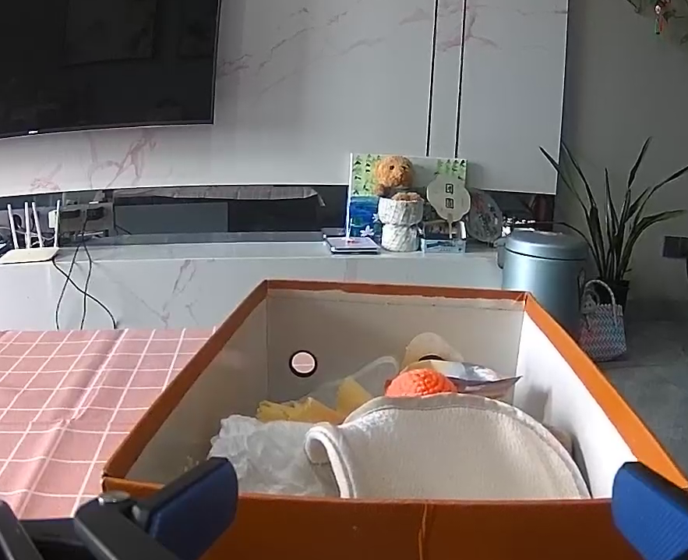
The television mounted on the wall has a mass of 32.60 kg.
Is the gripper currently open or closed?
The gripper is open.

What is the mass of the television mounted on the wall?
The mass of the television is 32.60 kg.

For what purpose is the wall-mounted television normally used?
It is normally used for watching programmes and other video content.

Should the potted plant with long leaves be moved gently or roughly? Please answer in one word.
Gently

Out of the orange cardboard box at x=436, y=550 and the metal bin at x=545, y=269, which is closer in?
orange cardboard box

What's the camera's distance to the white folded cloth at x=460, y=448? [feet]
1

Which is the closer of the two, the point at x=319, y=191 or the orange knitted ball at x=420, y=382?
orange knitted ball at x=420, y=382

